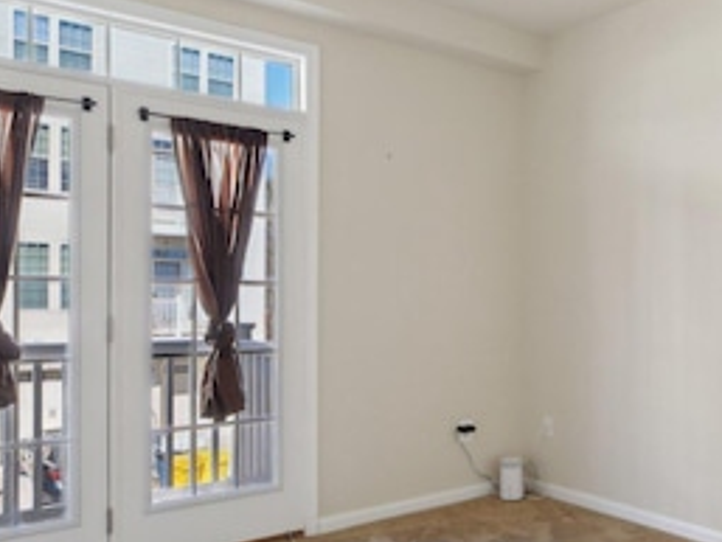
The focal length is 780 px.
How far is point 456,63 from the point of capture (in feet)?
15.2

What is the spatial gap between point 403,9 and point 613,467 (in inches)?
108

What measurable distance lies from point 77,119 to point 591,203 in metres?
2.56

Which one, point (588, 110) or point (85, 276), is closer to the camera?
point (85, 276)

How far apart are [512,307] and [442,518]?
4.45ft

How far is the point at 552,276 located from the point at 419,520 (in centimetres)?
161

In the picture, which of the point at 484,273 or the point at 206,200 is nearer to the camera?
the point at 206,200

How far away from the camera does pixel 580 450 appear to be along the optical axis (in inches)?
172

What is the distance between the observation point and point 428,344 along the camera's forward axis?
14.8 ft

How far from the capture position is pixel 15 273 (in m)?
3.54

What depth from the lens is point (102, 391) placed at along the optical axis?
12.1ft

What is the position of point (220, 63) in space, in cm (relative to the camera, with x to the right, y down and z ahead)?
(-62, -100, 406)

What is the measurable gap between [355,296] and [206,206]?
894 millimetres

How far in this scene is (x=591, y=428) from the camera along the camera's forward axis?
430cm

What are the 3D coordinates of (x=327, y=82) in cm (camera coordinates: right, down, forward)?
(-13, -97, 422)

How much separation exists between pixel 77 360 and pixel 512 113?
9.12 feet

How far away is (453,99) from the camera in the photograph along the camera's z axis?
462 cm

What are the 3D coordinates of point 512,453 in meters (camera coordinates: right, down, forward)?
(0.96, 1.15, 4.77)

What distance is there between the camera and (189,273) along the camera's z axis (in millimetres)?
3908

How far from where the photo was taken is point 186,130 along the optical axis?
3.84 m

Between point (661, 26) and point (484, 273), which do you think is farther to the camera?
point (484, 273)
